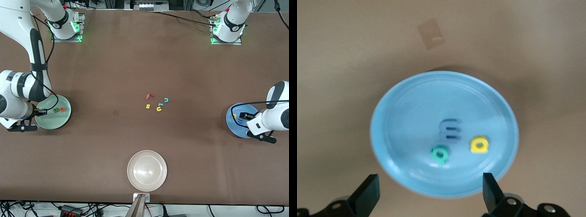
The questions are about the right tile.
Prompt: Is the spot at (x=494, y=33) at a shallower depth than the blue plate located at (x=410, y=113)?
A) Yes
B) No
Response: A) Yes

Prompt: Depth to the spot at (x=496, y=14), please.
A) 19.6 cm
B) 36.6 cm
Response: A) 19.6 cm

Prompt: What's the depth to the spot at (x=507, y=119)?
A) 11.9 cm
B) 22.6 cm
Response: B) 22.6 cm

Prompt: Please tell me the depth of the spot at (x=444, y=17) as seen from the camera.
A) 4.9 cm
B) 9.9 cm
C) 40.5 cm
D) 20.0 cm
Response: D) 20.0 cm

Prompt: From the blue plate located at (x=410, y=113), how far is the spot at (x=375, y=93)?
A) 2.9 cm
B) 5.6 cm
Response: B) 5.6 cm

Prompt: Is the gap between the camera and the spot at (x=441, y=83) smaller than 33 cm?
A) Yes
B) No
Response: A) Yes

